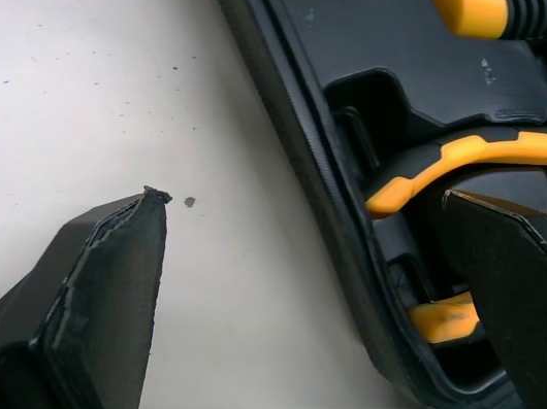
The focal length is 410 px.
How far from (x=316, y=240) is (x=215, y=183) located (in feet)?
0.12

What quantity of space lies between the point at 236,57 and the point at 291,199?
0.05 m

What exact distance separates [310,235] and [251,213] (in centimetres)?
2.1

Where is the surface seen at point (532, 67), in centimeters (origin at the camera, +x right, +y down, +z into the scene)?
(8.6, -4.5, 12.8)

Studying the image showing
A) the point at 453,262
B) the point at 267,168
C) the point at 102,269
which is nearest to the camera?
the point at 102,269

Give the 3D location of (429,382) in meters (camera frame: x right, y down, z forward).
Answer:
(0.038, 0.043, 0.098)

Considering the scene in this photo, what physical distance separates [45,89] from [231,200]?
0.07 m

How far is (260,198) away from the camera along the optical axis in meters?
0.13

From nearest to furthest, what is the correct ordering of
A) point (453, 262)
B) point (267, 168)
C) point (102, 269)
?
1. point (102, 269)
2. point (453, 262)
3. point (267, 168)

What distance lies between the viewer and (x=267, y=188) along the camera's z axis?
0.13 m

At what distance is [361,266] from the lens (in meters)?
0.10

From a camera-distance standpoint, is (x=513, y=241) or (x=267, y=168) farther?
(x=267, y=168)

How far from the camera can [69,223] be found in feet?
0.23

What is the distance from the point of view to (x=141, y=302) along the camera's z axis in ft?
0.27

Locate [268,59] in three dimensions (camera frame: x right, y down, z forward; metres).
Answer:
(-0.001, -0.038, 0.103)

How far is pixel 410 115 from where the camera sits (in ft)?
0.37

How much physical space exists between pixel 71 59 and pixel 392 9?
0.333 feet

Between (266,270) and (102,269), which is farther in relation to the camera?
(266,270)

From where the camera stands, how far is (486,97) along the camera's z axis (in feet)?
0.39

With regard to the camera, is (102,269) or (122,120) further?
(122,120)

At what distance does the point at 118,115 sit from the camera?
5.10 inches

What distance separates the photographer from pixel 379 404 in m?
0.13

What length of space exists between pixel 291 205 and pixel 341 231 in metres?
0.03
